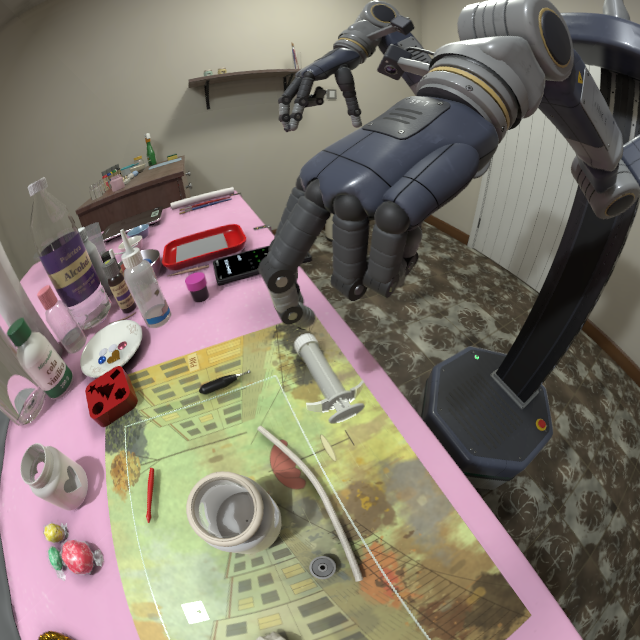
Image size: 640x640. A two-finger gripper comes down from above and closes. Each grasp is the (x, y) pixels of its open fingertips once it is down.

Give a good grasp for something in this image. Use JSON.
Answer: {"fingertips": [[152, 332], [172, 306]]}

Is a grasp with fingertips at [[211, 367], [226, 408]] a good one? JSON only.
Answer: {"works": true}

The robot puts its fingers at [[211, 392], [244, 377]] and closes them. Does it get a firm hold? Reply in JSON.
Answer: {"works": false, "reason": "too_narrow"}

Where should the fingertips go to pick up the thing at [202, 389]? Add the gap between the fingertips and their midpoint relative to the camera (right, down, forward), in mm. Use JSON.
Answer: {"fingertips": [[221, 373], [228, 396]], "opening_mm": 34, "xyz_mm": [-102, 69, 282]}

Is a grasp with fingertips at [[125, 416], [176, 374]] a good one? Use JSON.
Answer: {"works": false, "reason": "finger_hits_object"}

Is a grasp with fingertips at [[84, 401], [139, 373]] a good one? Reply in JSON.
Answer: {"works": true}

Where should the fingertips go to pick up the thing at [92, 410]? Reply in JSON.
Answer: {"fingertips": [[88, 414], [139, 380]]}

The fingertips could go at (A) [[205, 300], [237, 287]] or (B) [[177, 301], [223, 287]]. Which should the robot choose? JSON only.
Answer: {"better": "B", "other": "finger_hits_object"}

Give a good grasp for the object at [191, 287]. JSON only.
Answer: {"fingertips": [[184, 299], [215, 287]]}

